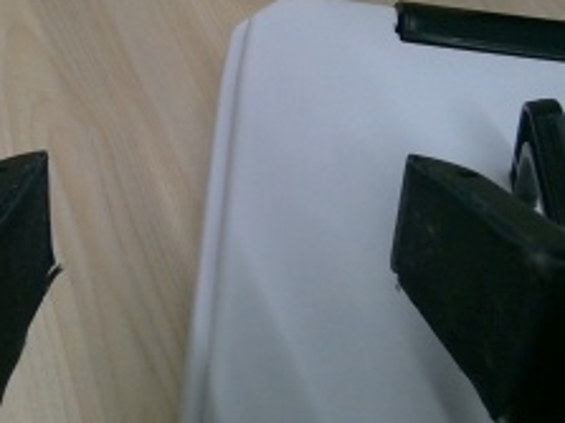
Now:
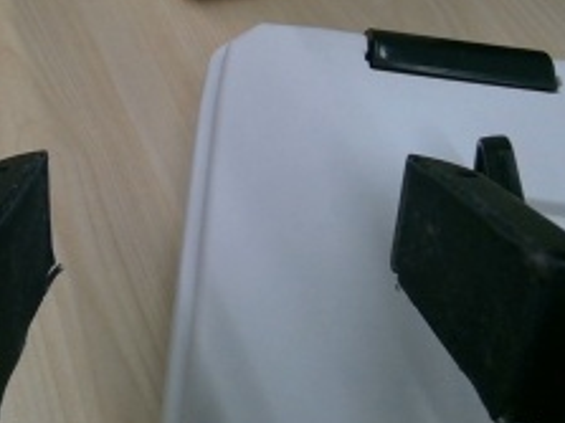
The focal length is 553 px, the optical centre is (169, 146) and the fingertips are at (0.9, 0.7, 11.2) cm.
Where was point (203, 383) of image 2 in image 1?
[224, 378]
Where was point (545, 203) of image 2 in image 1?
out of view
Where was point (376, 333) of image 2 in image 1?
[388, 331]
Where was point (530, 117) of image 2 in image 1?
out of view
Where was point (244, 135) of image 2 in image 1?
[267, 110]
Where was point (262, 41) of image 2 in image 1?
[285, 15]
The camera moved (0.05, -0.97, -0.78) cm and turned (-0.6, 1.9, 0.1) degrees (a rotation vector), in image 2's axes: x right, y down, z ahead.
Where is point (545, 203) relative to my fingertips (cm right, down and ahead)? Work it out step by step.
Match in image 1: out of view, so can't triangulate
Estimated depth ≈ 17.3 cm
Right of the camera = (x - centre x) × depth / focal length = (545 - 169) × 17.3 / 553 = 11.8 cm
Down from the camera = (y - centre y) × depth / focal length = (203 - 146) × 17.3 / 553 = 1.8 cm
Offset = (right, down, depth) - fingertips = (11.8, 1.8, 17.3) - (0.9, 0.7, 11.2) = (10.9, 1.1, 6.1) cm
Between the fingers? no
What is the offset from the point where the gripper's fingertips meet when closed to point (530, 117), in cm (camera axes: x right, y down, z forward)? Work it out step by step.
Match in image 1: out of view, so can't triangulate
Estimated depth ≈ 18.7 cm
Right of the camera ≈ 12.4 cm
Down from the camera ≈ -1.0 cm
Offset = (right, down, depth) - fingertips = (12.4, -1.0, 18.7) - (0.9, 0.7, 11.2) = (11.5, -1.7, 7.5) cm
Between the fingers? no
